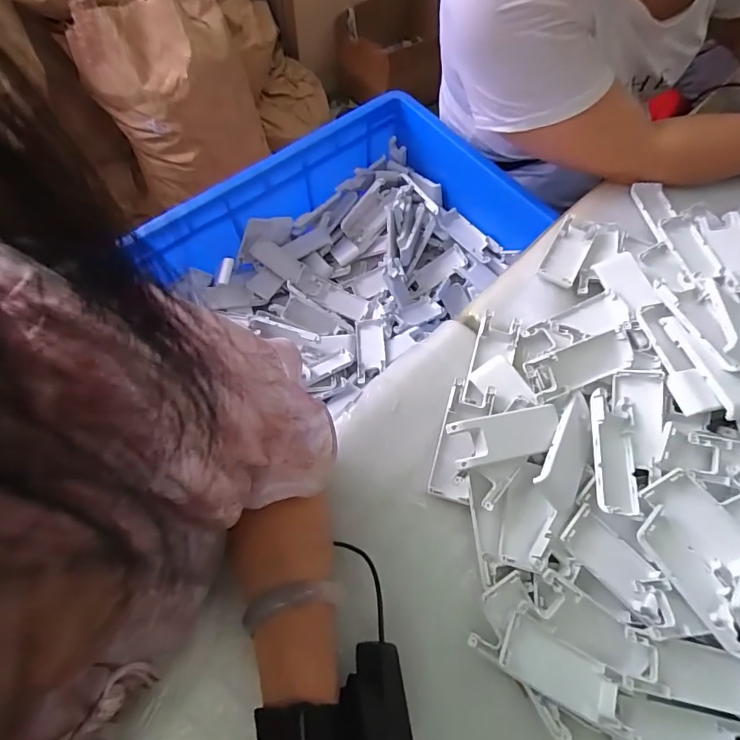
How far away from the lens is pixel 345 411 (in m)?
0.427

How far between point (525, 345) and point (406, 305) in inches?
10.97

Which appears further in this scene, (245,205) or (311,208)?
(311,208)

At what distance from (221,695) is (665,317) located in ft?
1.608

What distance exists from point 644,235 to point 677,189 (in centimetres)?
10.3

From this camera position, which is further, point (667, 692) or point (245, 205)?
point (245, 205)

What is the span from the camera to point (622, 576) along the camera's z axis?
1.165 feet

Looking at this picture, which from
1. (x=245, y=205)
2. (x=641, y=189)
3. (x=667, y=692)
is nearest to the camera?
(x=667, y=692)

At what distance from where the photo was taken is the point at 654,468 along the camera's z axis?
37.6 centimetres

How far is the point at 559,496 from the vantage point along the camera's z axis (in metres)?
0.371

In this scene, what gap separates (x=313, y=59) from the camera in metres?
1.689

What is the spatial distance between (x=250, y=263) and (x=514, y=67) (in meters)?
0.448

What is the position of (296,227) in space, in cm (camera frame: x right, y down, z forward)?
(-11.8, -23.0, 73.1)

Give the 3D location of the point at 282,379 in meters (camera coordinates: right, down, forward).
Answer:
(-0.058, 0.006, 0.300)

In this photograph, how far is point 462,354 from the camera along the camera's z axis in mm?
448

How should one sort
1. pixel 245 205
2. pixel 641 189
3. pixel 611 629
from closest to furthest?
1. pixel 611 629
2. pixel 641 189
3. pixel 245 205

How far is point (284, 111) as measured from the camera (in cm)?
146.3

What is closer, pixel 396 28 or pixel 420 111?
pixel 420 111

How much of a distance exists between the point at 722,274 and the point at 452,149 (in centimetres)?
40.1

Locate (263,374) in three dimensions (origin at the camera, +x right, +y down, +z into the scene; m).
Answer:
(-0.069, 0.003, 0.293)

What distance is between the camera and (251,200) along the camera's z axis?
65.8 cm

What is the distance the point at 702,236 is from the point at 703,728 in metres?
0.454

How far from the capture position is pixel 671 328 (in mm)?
413
